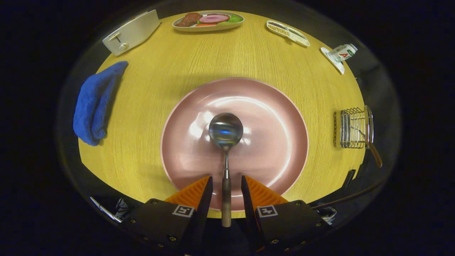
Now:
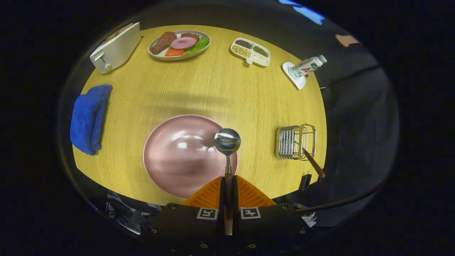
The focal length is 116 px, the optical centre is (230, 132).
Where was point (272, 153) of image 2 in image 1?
[332, 142]
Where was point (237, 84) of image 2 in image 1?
[287, 57]
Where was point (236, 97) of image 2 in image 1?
[291, 70]
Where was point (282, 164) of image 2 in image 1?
[338, 157]
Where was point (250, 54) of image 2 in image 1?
[288, 33]
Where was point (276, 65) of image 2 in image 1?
[315, 47]
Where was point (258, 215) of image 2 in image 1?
on the gripper
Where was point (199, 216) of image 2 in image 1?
on the gripper
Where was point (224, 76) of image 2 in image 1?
[271, 48]
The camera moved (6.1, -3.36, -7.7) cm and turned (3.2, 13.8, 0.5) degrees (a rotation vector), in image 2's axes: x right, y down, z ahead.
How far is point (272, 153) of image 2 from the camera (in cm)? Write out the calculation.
Same point in image 1: (332, 142)
Lens distortion: too large to triangulate
Depth: about 31.9 cm
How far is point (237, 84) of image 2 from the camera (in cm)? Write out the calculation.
Same point in image 1: (287, 57)
Lens distortion: too large to triangulate
Depth: about 31.1 cm
